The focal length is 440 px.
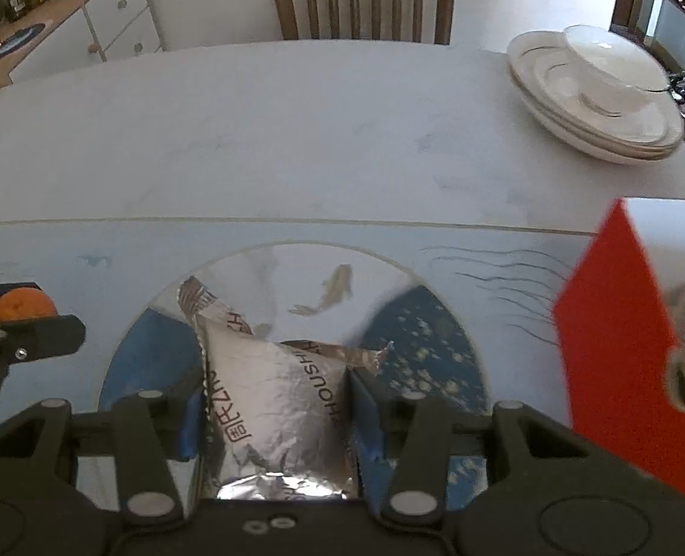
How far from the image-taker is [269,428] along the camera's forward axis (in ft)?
0.359

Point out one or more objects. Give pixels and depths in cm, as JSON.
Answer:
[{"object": "bowl", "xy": [599, 98], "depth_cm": 34.2}, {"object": "silver foil packet", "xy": [275, 402], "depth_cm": 11.4}, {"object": "marble table", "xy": [264, 120], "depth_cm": 40.7}]

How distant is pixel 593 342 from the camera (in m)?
0.223

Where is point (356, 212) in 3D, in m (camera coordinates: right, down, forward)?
(0.011, -0.050, 0.335)

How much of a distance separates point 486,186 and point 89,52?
88.2 cm

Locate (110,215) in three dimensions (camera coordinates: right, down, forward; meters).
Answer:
(-0.200, -0.055, 0.346)

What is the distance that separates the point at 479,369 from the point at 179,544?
23.9cm

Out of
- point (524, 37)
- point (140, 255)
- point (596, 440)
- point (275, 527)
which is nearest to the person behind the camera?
point (275, 527)

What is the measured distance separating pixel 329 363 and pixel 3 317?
14.3 cm

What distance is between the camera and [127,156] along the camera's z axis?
39.1cm

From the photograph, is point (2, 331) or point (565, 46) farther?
point (565, 46)

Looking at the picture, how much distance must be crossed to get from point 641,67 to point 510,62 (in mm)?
141

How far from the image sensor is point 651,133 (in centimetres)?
34.0

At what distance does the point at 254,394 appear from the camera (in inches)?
4.49

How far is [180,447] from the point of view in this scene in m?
0.094

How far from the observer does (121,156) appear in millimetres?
392

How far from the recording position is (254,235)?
32.6 centimetres

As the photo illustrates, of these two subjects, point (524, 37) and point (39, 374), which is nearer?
point (39, 374)
